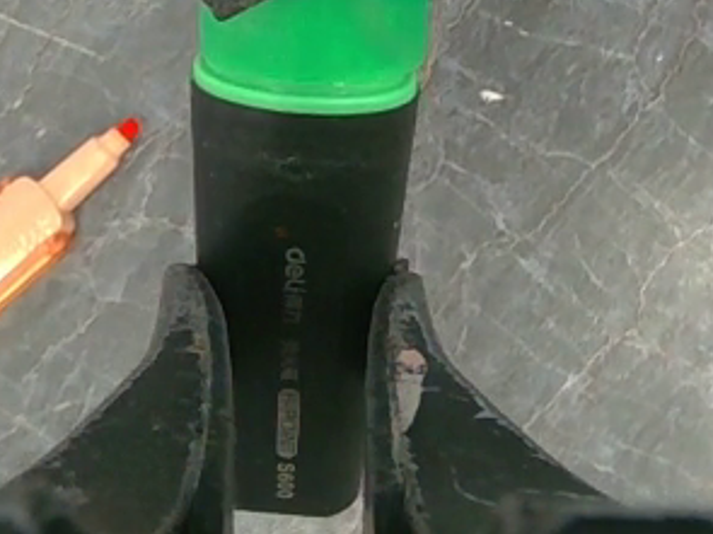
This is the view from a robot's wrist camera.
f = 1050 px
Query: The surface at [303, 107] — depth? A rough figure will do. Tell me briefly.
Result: Estimated at 5 inches.
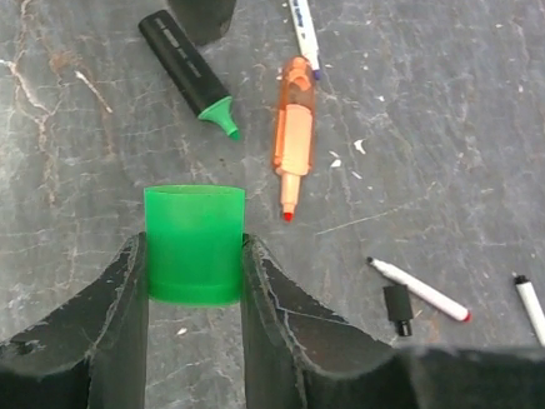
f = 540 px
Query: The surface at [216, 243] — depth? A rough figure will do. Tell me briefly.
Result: Estimated at 5 inches.
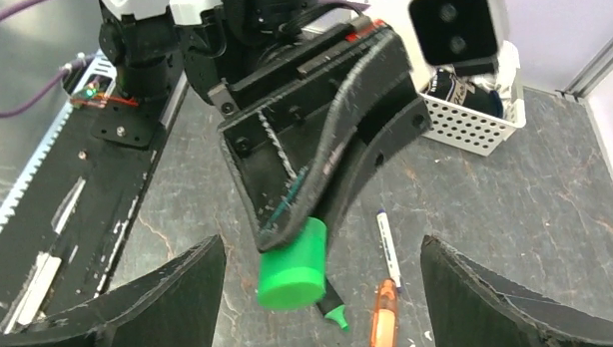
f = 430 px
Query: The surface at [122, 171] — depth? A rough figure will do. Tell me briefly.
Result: Estimated at 21 inches.
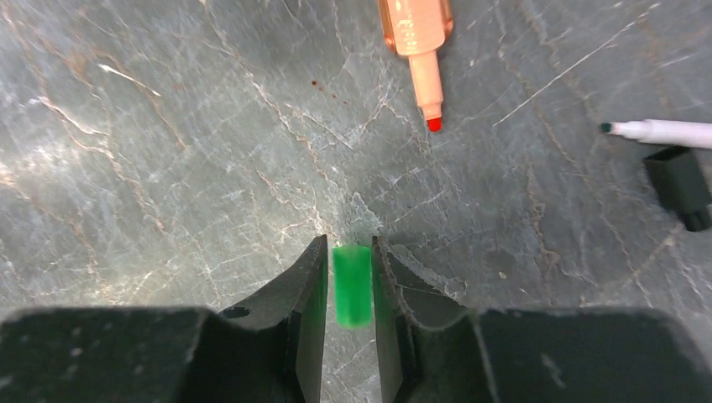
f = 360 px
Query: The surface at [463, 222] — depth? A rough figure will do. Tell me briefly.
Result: Estimated at 6 inches.
